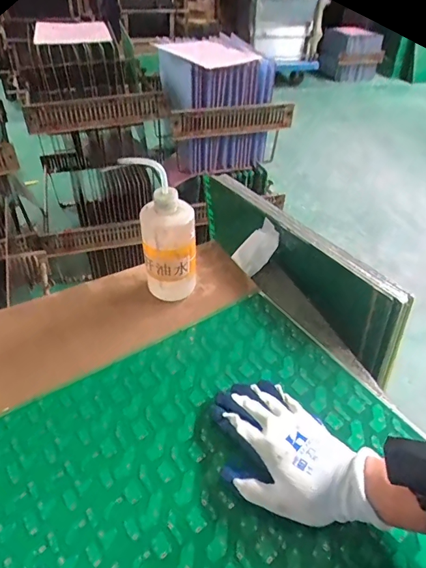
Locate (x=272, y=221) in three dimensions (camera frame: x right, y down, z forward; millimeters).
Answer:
(98, -103, 704)

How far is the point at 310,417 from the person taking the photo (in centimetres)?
46.4

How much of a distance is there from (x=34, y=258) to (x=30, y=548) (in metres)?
0.995

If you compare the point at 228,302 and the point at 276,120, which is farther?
the point at 276,120

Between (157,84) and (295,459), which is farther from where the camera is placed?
(157,84)

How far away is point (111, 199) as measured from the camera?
1.415m

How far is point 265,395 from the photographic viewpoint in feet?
1.589

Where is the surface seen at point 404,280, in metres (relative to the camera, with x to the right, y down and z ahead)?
(0.895, -0.017, 2.008)

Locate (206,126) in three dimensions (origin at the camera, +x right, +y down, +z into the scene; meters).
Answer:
(-0.020, -0.510, 1.391)

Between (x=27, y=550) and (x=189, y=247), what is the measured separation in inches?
14.79

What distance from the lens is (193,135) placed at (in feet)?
4.607

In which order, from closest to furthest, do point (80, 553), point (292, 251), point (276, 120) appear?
1. point (80, 553)
2. point (292, 251)
3. point (276, 120)

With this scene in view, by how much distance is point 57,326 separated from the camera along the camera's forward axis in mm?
597

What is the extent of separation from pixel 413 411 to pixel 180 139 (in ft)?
4.048

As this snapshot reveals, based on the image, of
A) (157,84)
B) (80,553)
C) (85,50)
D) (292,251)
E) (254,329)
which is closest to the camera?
(80,553)

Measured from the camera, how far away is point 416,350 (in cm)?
136.1

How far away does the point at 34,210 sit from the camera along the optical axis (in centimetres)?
156.8

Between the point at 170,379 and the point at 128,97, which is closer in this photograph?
the point at 170,379

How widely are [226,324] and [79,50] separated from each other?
1.026 m

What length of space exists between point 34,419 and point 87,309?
0.188m

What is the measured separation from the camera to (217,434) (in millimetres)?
474

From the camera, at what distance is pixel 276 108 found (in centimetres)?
137.3

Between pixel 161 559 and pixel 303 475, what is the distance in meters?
0.148
